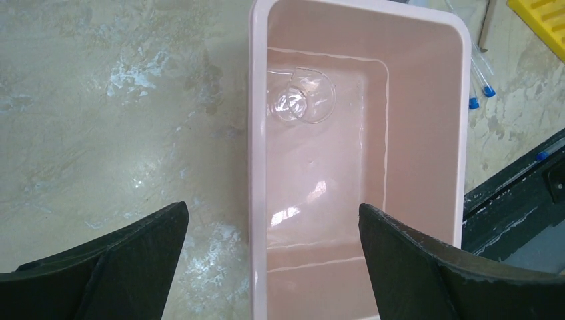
Question for the scene: gripper goes 50 cm ahead in its facing direction — is the bin at pixel [381, 51] still beyond it? Reply YES or NO.
=> NO
Right or left: which way to slide the gripper toward the bin at pixel [381, 51]?
=> Right
